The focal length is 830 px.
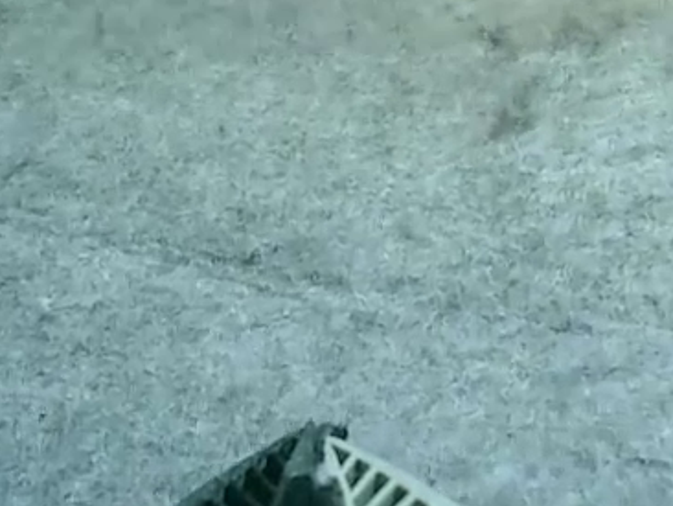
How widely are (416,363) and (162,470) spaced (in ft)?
0.23

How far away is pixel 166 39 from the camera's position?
310 mm

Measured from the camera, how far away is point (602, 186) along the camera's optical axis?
0.25 m

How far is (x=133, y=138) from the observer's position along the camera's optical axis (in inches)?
11.08

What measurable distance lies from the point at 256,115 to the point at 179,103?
2.8cm

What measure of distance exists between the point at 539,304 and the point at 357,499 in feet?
0.43

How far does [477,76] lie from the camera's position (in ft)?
0.94

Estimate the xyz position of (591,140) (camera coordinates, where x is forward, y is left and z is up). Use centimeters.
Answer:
(26.3, -8.0, 3.5)

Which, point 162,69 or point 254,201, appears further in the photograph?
point 162,69

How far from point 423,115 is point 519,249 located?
0.203ft

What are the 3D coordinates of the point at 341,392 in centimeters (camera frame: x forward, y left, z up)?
(21.7, -0.1, -3.7)

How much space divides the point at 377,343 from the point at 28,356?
9.8 cm

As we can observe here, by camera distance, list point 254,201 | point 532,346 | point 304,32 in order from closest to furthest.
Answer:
1. point 532,346
2. point 254,201
3. point 304,32

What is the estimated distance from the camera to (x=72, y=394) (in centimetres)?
22.5

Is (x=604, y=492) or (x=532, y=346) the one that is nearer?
(x=604, y=492)

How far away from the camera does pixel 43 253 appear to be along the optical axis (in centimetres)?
25.6

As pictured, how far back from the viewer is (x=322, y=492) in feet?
0.38

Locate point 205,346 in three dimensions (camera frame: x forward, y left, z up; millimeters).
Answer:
(230, 37, -26)

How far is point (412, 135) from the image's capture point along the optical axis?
0.27 m

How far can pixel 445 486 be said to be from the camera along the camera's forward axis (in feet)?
0.65

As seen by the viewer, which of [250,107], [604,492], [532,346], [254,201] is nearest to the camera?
[604,492]

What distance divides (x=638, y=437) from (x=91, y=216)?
6.81 inches

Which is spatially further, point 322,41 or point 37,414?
point 322,41
